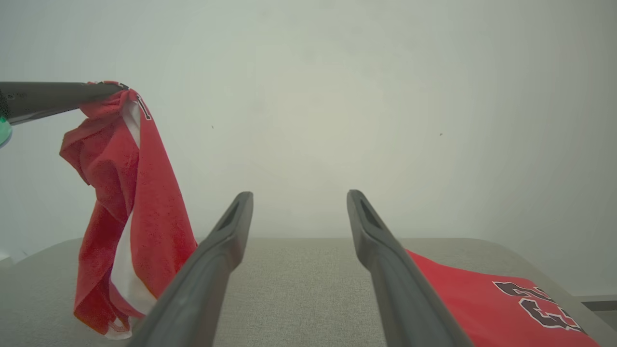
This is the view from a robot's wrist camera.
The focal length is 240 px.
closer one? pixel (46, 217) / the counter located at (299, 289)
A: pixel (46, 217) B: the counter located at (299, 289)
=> B
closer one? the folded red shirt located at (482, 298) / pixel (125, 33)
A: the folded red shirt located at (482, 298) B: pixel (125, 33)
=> A
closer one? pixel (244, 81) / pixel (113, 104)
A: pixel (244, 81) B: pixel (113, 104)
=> B
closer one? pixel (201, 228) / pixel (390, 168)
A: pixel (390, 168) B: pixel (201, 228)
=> A
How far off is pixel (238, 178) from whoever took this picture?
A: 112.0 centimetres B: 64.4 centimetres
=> B
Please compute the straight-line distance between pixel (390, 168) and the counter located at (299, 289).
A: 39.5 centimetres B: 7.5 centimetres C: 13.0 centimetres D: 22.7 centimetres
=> A
